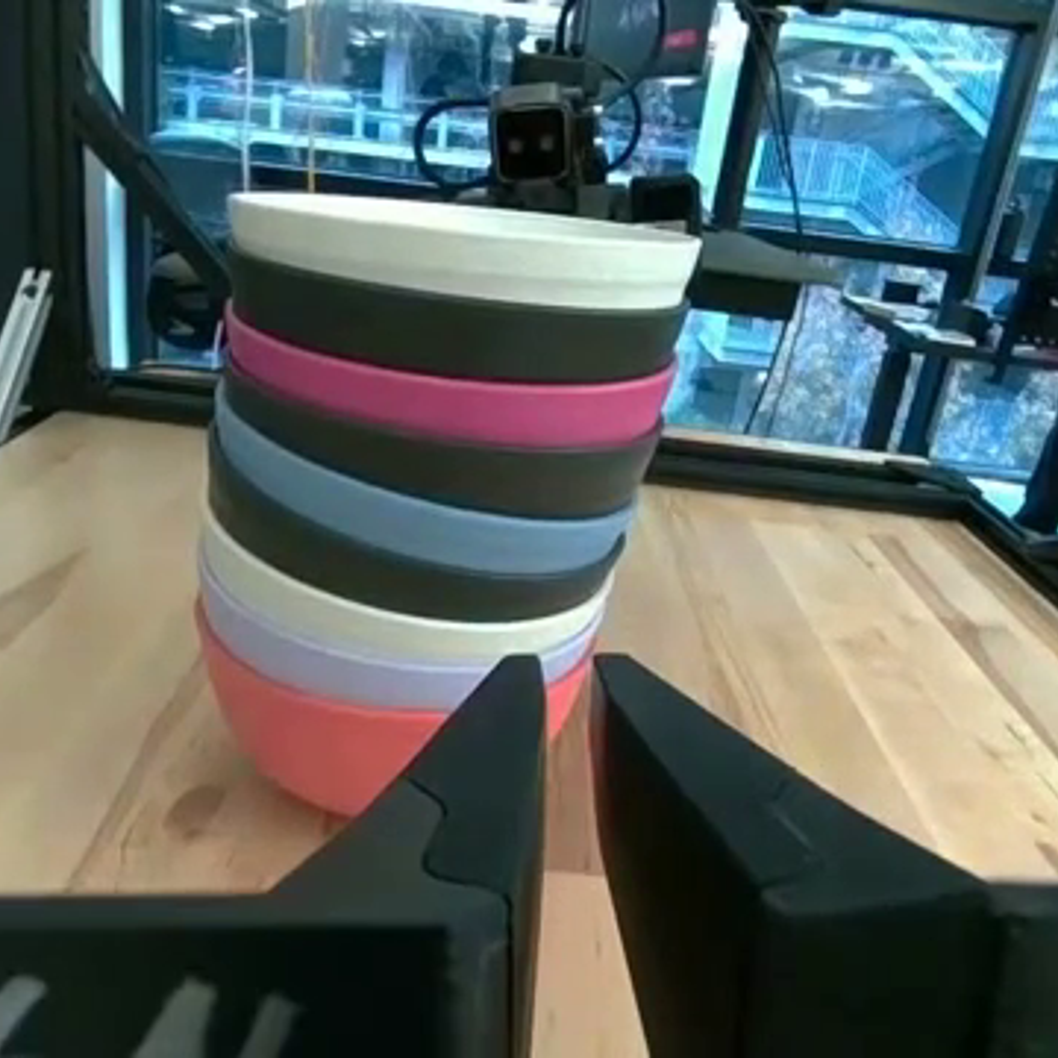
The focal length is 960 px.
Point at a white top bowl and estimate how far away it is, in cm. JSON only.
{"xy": [471, 251], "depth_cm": 24.2}
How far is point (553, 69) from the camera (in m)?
0.592
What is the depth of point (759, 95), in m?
1.454
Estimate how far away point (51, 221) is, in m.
0.710
